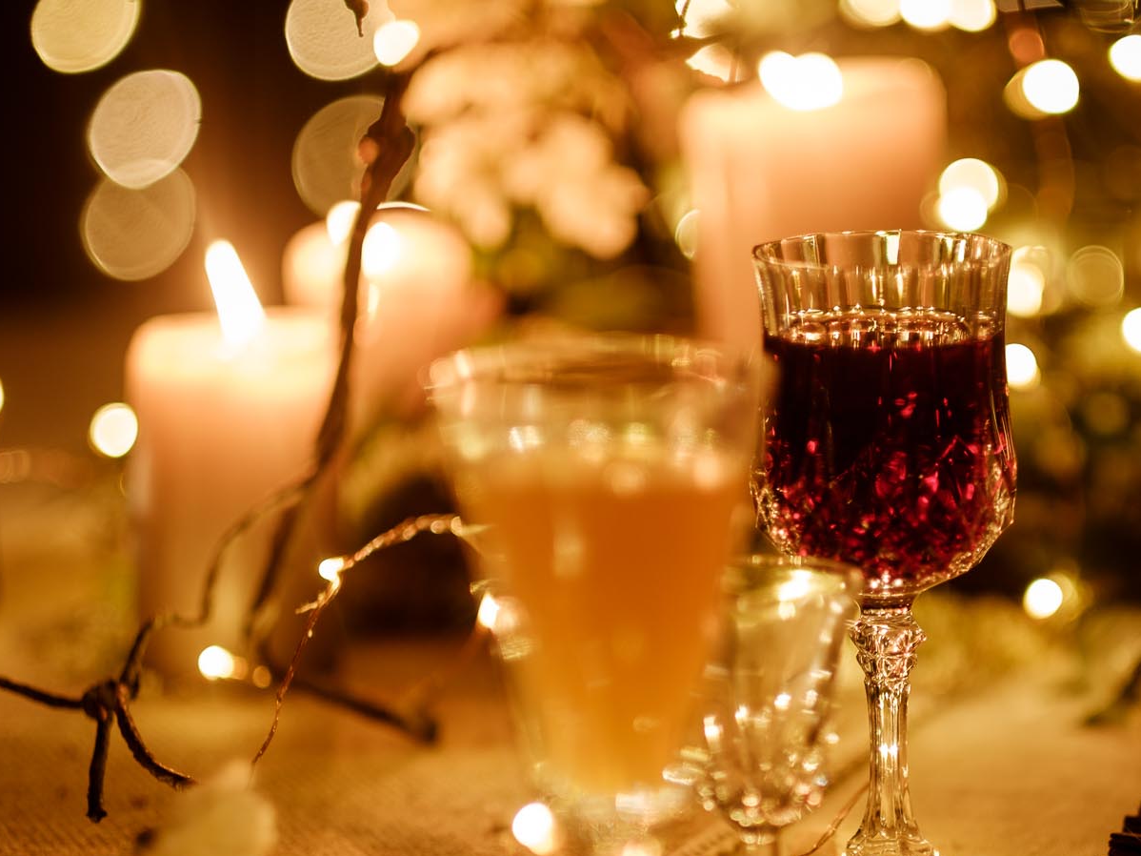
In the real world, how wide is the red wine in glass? Around 2.4in
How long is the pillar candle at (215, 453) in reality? Around 4.8in
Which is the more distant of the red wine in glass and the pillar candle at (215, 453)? The pillar candle
